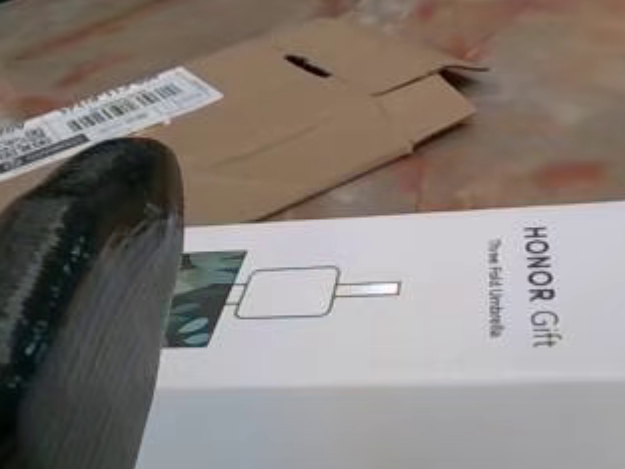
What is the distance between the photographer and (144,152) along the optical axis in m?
0.09

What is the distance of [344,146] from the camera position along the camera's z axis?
11.44 inches

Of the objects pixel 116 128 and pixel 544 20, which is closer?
pixel 116 128

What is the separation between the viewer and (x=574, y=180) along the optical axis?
261mm

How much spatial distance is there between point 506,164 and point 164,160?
0.665 feet

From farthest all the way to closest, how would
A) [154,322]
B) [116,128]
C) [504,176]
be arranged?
[116,128], [504,176], [154,322]

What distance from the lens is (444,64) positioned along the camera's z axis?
0.33 meters

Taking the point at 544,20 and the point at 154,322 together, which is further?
the point at 544,20

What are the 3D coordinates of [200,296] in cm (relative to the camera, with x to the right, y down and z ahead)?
(-2.5, 1.3, 18.3)

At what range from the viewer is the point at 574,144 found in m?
0.28

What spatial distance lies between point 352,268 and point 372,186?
0.10 metres

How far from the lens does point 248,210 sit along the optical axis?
0.27 m

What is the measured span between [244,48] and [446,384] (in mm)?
274

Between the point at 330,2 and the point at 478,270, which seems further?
the point at 330,2

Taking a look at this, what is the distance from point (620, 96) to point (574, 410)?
20.3 centimetres

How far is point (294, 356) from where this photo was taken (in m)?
0.16

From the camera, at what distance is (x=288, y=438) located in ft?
0.49

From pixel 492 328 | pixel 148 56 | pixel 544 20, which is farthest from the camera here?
pixel 148 56

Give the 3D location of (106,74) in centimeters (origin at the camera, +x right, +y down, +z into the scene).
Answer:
(-11.1, -8.7, 44.0)

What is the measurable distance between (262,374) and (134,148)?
0.08 meters

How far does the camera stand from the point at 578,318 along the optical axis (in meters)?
0.15

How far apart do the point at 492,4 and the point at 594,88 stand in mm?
132

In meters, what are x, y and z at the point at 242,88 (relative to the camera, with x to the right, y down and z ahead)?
(-0.030, -0.063, 0.346)
